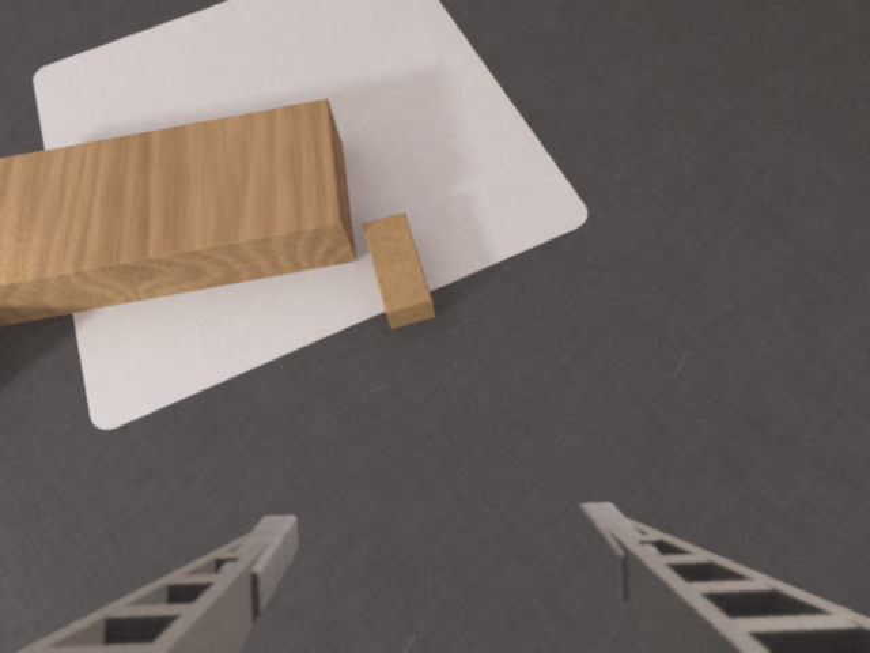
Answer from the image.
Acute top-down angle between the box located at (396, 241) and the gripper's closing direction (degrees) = 77
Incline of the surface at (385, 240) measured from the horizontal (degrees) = 0
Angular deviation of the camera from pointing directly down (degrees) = 25
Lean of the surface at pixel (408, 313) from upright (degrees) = 1
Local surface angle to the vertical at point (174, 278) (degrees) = 0
